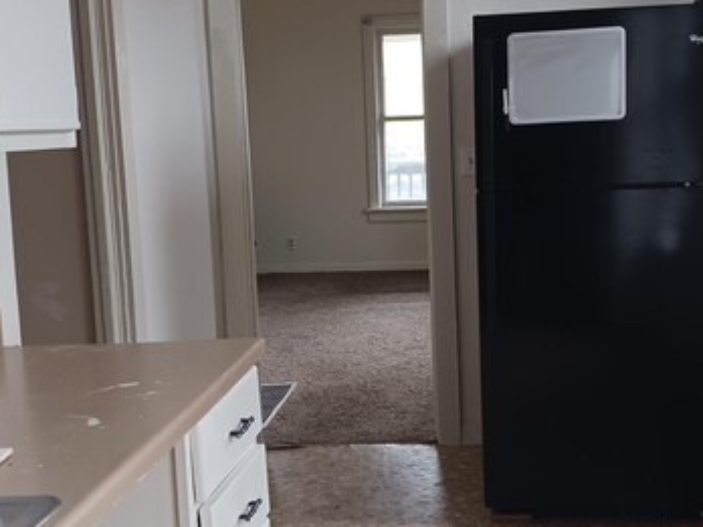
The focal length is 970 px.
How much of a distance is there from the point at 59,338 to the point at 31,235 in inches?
12.5

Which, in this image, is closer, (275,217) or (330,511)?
(330,511)

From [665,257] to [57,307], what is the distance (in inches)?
71.8

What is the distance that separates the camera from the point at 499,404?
304 centimetres

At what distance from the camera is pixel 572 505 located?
302cm

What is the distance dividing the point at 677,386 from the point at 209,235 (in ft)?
5.88

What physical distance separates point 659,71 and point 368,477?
1735 mm

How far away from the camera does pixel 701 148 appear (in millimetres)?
2838

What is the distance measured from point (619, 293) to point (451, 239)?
2.90 ft

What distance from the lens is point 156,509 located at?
1.63 metres

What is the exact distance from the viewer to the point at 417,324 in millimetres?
6329

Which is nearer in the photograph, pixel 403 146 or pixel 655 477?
pixel 655 477

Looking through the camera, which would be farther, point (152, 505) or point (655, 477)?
point (655, 477)

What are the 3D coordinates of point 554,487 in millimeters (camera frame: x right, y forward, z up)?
(632, 3027, -697)

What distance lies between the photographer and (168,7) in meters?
3.33

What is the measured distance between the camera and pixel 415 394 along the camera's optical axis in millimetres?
4642

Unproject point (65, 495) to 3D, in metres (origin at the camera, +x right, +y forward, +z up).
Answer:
(-0.36, 1.24, -0.29)

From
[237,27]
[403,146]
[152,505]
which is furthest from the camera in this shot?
[403,146]

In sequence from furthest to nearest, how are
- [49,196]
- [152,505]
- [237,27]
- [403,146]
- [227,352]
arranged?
[403,146]
[237,27]
[49,196]
[227,352]
[152,505]

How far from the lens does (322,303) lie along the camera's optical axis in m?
7.12

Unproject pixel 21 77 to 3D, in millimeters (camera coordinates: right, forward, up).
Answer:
(-585, 1736, 330)

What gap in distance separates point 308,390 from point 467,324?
1.34m

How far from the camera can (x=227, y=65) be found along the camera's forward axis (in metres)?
3.71
